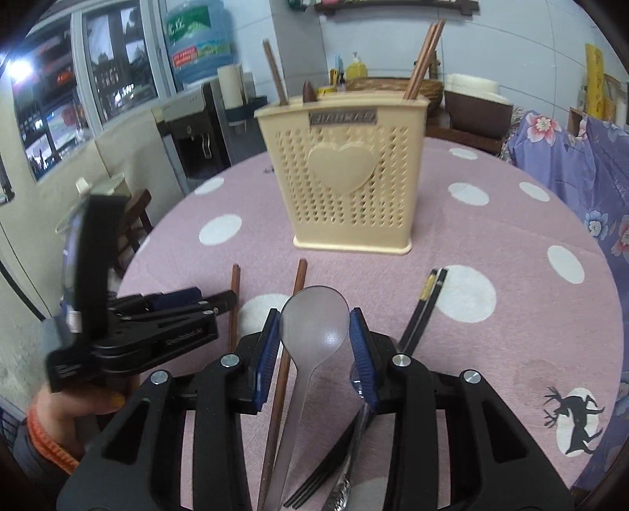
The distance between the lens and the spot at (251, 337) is 0.098 m.
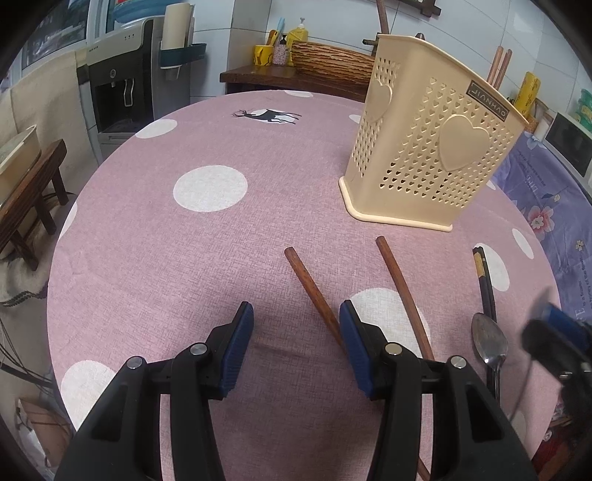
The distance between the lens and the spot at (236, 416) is 0.090 m.
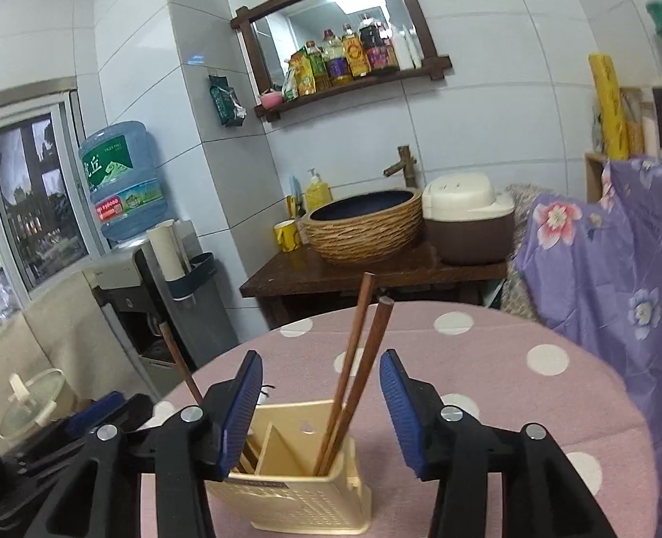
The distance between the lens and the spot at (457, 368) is 0.399 m.
